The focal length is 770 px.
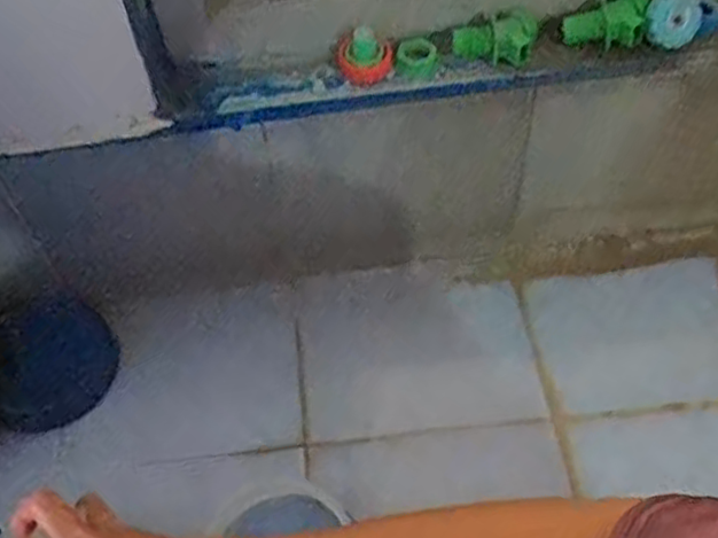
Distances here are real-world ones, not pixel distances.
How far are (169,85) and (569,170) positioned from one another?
336 millimetres

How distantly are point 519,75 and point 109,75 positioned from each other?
0.953ft

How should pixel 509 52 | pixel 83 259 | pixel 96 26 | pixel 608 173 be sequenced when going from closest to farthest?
pixel 96 26 → pixel 509 52 → pixel 83 259 → pixel 608 173

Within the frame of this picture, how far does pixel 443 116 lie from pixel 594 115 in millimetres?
120

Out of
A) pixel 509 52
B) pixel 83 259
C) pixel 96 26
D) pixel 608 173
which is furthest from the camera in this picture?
pixel 608 173

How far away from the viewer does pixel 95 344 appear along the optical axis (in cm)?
64.2

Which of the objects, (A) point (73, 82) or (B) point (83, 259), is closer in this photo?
(A) point (73, 82)

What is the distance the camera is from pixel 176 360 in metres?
0.653

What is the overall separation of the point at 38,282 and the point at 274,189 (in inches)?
8.12

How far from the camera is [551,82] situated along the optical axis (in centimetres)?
56.9

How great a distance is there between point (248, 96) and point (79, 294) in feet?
0.719

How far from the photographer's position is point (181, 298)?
649 millimetres

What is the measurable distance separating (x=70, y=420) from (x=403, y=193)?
1.109 feet

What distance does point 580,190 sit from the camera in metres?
0.687

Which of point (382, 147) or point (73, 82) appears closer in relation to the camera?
point (73, 82)

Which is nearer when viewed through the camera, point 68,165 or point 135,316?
point 68,165

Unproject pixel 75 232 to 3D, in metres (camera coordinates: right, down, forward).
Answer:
(-0.225, -0.029, 0.605)

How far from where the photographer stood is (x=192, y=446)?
0.646 meters

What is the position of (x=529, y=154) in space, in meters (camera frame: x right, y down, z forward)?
(0.139, -0.093, 0.636)

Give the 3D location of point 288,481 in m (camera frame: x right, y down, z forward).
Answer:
(-0.052, 0.155, 0.558)

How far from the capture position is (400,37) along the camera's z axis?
1.859 ft

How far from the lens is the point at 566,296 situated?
714 mm

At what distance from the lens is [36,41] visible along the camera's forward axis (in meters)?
0.513
